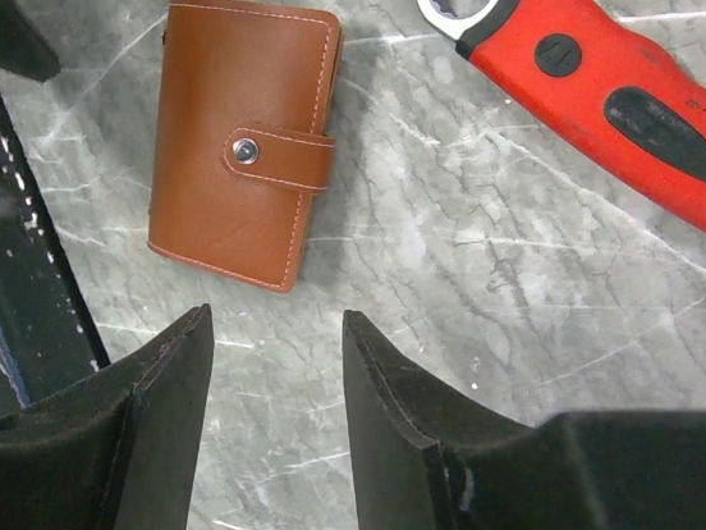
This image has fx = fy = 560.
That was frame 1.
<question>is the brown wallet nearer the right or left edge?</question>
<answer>left</answer>
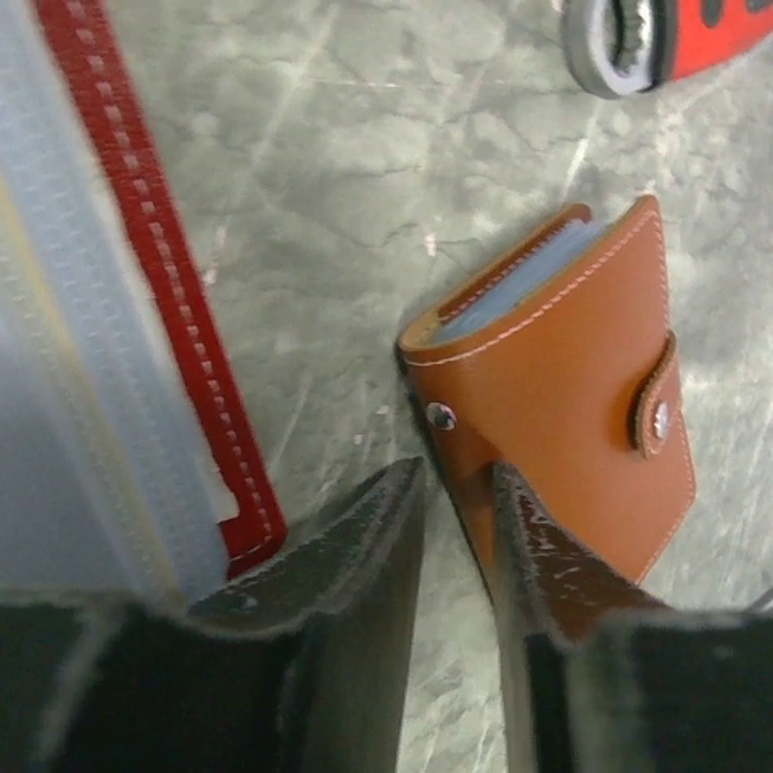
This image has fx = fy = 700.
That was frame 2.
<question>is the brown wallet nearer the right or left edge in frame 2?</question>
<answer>right</answer>
